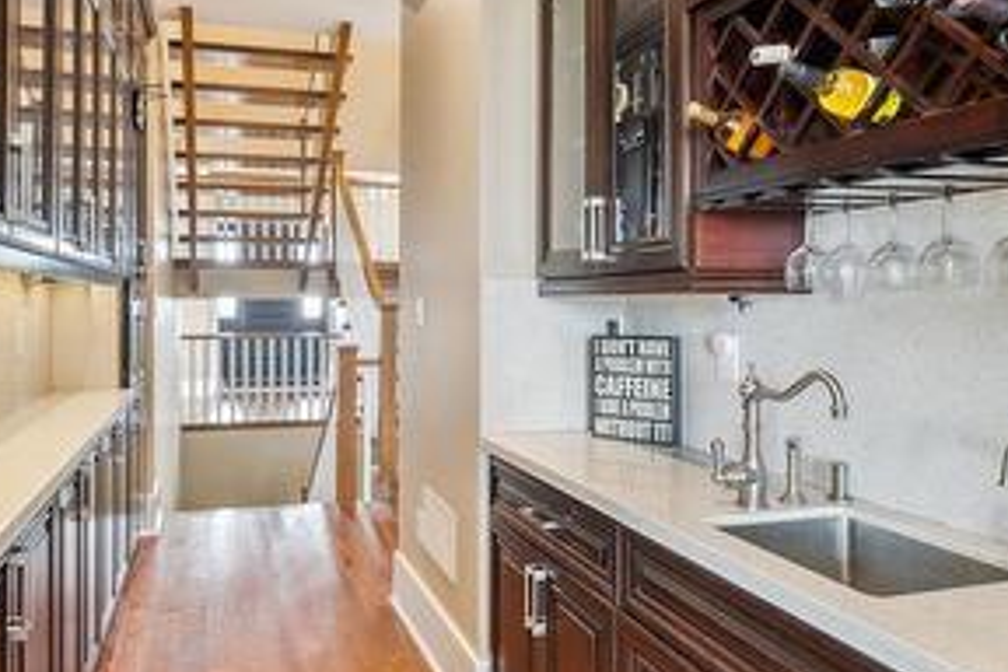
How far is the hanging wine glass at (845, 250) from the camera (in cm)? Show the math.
Edges: (842, 212), (842, 298)
Actual size ≈ 16.6 cm
Apparent size = 298 − 212 = 86 px
Focal length ≈ 850 px
Distance from the camera = focal length × actual size ÷ apparent size = 850 × 16.6 ÷ 86 = 164.1 cm
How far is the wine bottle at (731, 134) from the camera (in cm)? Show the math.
Edges: (687, 121), (773, 137)
Actual size ≈ 18.1 cm
Apparent size = √((773 − 687)² + (137 − 121)²) = 87 px
Distance from the camera = focal length × actual size ÷ apparent size = 850 × 18.1 ÷ 87 = 176.8 cm
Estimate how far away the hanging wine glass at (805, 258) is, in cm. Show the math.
Edges: (813, 213), (800, 294)
Actual size ≈ 16.5 cm
Apparent size = √((813 − 800)² + (294 − 213)²) = 82 px
Distance from the camera = focal length × actual size ÷ apparent size = 850 × 16.5 ÷ 82 = 171.0 cm
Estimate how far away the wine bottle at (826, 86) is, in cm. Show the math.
Edges: (748, 60), (904, 109)
Actual size ≈ 27.5 cm
Apparent size = √((904 − 748)² + (109 − 60)²) = 164 px
Distance from the camera = focal length × actual size ÷ apparent size = 850 × 27.5 ÷ 164 = 142.5 cm
